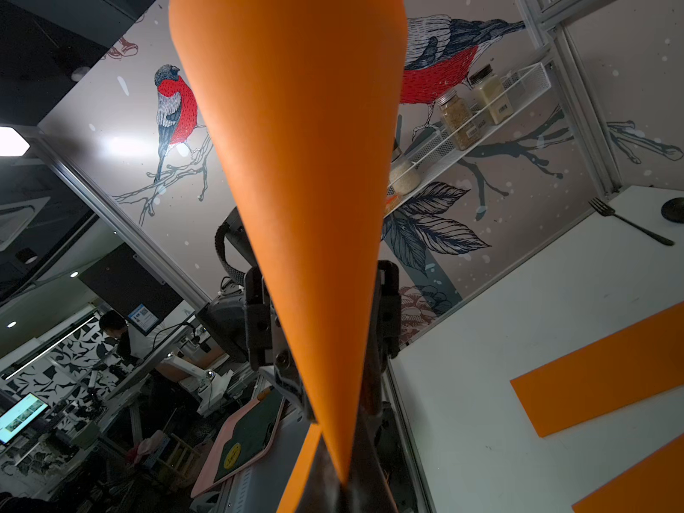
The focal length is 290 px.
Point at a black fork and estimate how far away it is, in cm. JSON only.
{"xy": [605, 210], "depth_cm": 67.0}
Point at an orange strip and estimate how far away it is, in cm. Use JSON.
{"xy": [577, 392], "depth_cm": 44.6}
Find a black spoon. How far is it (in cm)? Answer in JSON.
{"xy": [682, 210], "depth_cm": 53.3}
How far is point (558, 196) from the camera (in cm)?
76.8
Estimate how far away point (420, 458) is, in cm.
53.1
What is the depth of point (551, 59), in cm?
64.4
